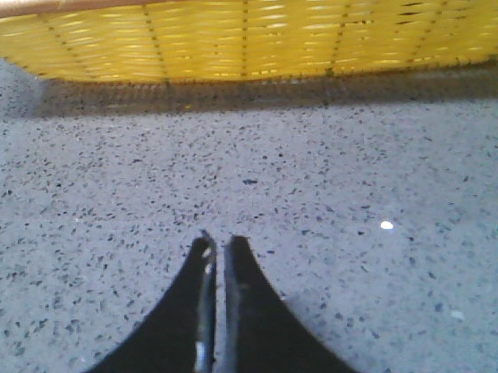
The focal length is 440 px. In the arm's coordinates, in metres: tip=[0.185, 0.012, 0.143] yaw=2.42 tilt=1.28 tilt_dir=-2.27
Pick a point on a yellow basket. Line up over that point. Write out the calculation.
Yellow basket: pixel (415, 11)
Where the gripper would land: (228, 340)
Error right in the picture ≈ 0.093 m
Error up in the picture ≈ 0.117 m
Picture right, in the arm's axes = (cos(yaw), sin(yaw)) = (cos(2.42), sin(2.42)) = (-0.751, 0.661)
Picture up, in the arm's axes = (-sin(yaw), cos(yaw)) = (-0.661, -0.751)
Move = error right * picture right + error up * picture up = 0.093 * (-0.751, 0.661) + 0.117 * (-0.661, -0.751) = (-0.147, -0.026) m
Goal = tip + move = (0.185, 0.012) + (-0.147, -0.026) = (0.038, -0.014) m
Distance to move = sqrt((-0.147)^2 + (-0.026)^2) = 0.149 m
Lined up before the move (within 0.02 m)? 0.149 >= 0.02, so no
